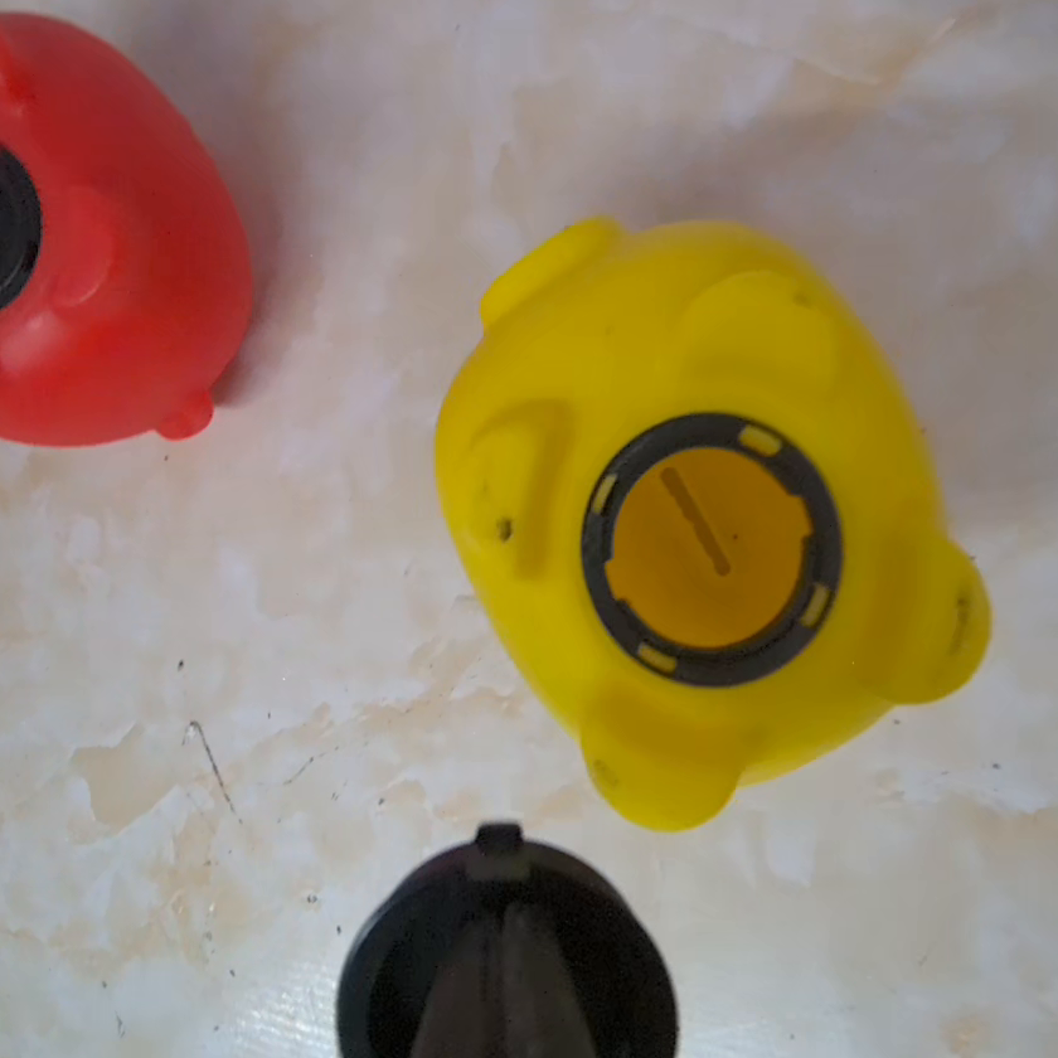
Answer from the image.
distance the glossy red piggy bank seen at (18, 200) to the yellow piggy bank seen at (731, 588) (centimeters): 19
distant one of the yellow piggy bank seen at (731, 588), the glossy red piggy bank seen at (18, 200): glossy red piggy bank
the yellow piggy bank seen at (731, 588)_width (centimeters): 9
